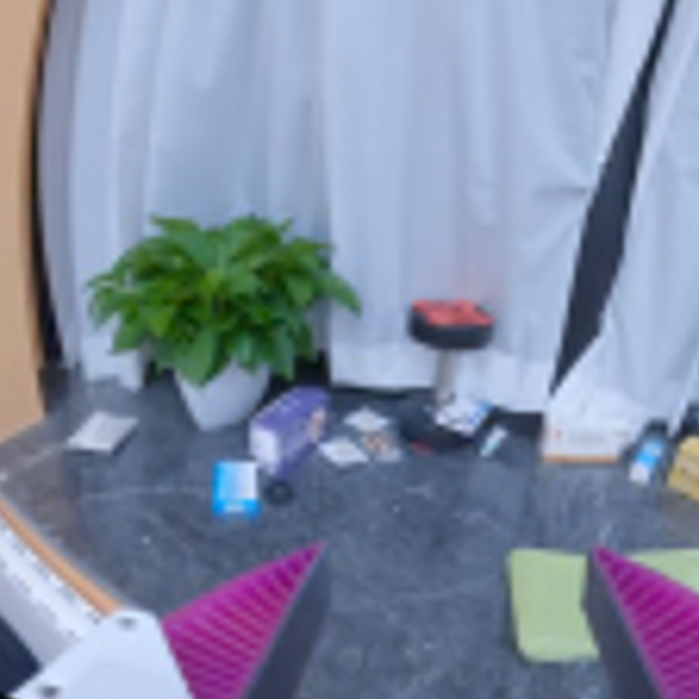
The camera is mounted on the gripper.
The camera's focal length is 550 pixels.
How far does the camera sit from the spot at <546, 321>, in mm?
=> 999
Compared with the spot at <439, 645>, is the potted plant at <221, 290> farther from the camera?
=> Yes
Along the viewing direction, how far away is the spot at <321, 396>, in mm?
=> 1034
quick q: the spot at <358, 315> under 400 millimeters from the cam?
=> No
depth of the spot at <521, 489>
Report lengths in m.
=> 0.931
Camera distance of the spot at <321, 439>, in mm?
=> 1058
